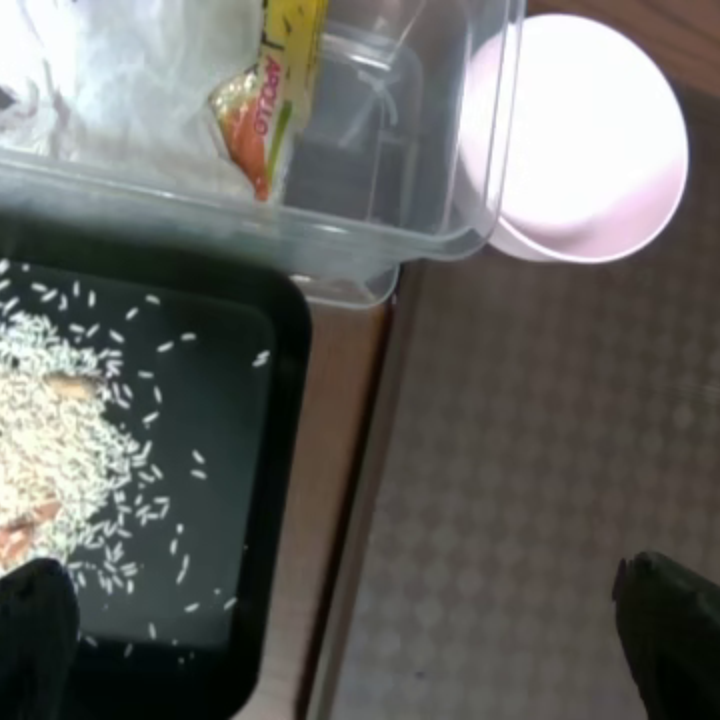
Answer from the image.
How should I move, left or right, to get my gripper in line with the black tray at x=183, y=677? Left, that's it.
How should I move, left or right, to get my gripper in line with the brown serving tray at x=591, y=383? Right, that's it.
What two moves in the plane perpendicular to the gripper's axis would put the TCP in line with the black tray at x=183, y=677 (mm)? The sideways and vertical offset from the gripper's axis to the black tray at x=183, y=677 is 69 millimeters to the left and 178 millimeters down.
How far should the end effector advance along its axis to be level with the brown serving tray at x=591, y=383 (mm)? 235 millimeters more.
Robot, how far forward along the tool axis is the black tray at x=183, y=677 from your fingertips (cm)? About 12.3 centimeters.
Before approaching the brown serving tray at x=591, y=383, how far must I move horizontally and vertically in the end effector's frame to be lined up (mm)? Move the gripper 133 millimeters to the right and 91 millimeters down.
